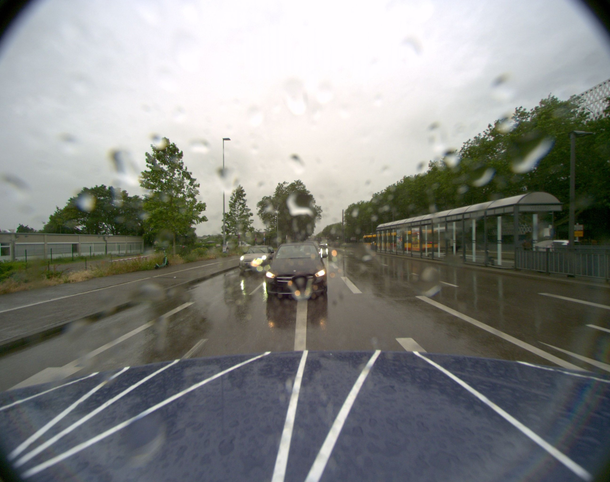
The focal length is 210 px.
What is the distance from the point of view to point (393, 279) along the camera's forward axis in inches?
347

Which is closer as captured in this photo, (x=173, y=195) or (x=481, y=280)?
(x=481, y=280)

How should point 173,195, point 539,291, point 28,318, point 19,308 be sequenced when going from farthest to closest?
point 173,195, point 539,291, point 19,308, point 28,318

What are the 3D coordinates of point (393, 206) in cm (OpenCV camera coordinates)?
(2349, -1002, 5775)

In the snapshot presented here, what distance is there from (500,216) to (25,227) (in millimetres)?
96900

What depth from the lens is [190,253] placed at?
17.3 metres

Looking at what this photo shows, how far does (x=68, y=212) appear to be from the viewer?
52193 millimetres

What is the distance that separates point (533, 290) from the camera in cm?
651

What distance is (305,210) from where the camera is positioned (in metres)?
57.6

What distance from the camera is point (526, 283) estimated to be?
7.38 m

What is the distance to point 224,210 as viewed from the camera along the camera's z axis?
864 inches

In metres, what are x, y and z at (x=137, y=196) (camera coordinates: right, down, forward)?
(-46.07, -12.71, 58.42)

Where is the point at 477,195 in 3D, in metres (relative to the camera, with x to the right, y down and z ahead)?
(30.91, -8.65, 38.58)

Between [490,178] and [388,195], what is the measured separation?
35319 millimetres

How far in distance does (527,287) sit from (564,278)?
4.09ft

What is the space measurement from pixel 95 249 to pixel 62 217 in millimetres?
24930

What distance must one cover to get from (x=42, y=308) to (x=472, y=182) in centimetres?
3921

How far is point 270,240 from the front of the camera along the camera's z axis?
186 ft

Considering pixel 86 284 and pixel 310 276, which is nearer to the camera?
pixel 310 276

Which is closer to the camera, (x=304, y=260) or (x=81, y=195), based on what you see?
(x=304, y=260)

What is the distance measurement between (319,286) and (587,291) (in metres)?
7.30

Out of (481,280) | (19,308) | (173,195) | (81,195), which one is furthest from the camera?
(81,195)

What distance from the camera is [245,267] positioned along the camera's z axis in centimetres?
1172
